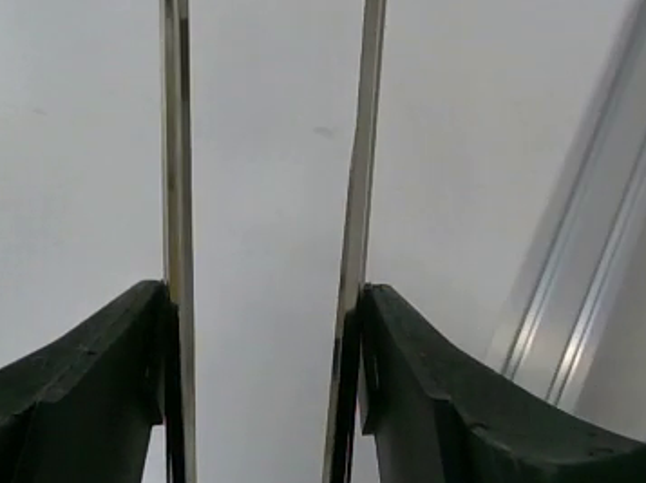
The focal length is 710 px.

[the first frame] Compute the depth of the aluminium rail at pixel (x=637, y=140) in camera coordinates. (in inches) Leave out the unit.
13.9
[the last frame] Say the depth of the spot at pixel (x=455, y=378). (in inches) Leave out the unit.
3.8
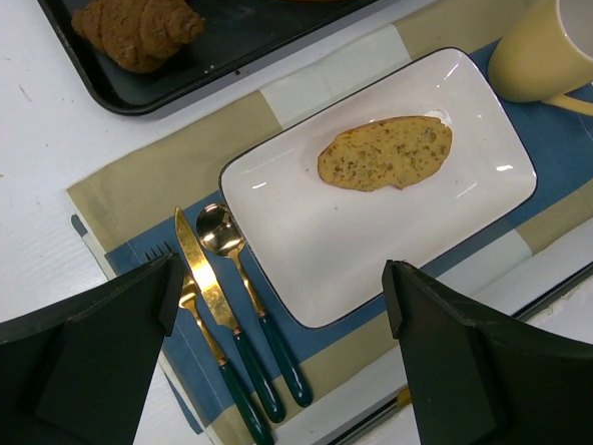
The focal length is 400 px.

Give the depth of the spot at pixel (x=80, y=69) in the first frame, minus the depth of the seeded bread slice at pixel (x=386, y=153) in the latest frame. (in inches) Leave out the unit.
-2.2
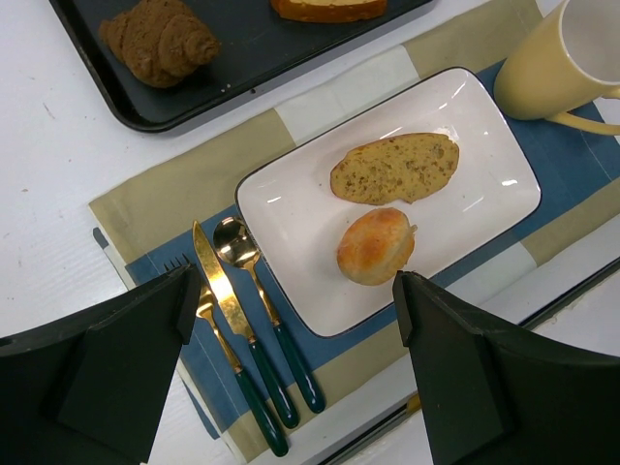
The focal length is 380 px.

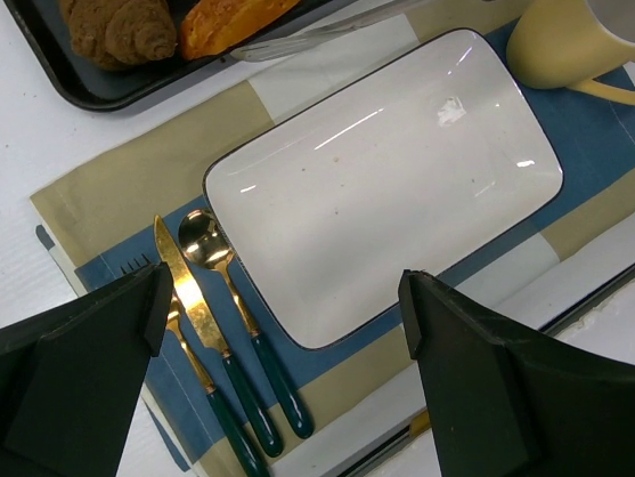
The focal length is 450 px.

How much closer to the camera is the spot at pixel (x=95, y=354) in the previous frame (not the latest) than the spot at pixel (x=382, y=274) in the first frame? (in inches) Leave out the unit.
9.0
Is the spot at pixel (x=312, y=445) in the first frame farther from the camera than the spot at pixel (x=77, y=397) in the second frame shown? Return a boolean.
true
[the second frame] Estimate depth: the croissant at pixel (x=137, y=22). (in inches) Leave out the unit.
11.5
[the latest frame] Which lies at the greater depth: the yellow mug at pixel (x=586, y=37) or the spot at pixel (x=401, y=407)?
spot at pixel (x=401, y=407)
